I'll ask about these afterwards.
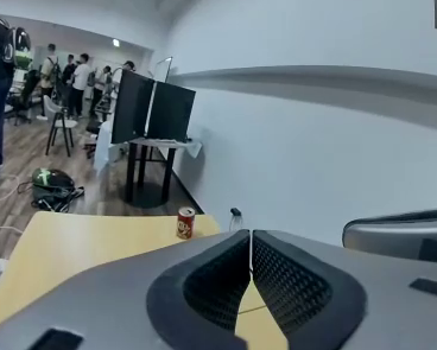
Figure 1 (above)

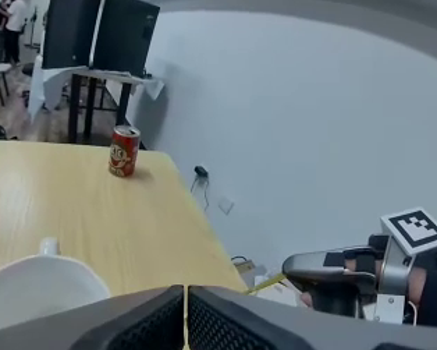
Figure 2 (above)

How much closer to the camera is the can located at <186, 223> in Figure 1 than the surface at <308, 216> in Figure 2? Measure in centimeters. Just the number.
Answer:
24.4
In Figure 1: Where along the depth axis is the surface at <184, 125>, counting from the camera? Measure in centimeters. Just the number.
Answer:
158.0
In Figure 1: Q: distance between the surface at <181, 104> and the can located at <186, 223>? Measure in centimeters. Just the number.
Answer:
122.1
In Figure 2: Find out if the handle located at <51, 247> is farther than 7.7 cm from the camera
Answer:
yes
